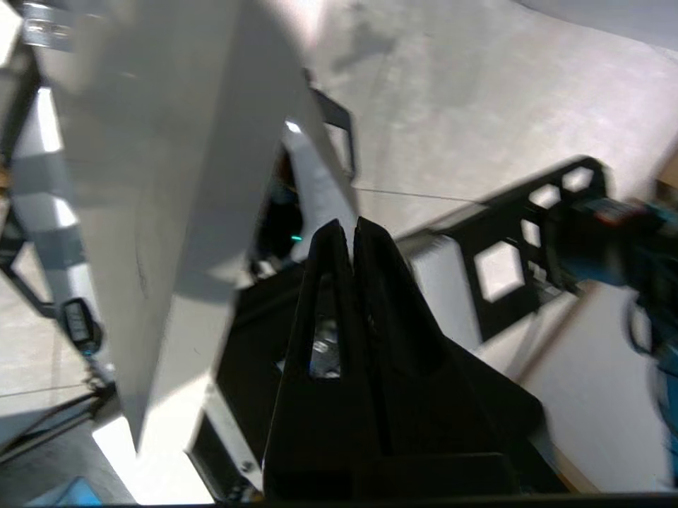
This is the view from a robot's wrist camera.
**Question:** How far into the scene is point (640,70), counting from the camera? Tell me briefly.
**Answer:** About 167.6 cm.

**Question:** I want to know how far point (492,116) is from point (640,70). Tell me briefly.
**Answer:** Straight line: 70.3 cm.

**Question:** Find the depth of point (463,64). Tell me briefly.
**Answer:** The depth is 123.5 cm.

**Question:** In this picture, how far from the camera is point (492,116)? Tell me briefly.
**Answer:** Somewhere near 141.2 cm.

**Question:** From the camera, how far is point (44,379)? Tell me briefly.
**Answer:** That's 100.7 cm.

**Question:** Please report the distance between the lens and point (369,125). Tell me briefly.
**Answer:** The camera is 118.0 cm from point (369,125).

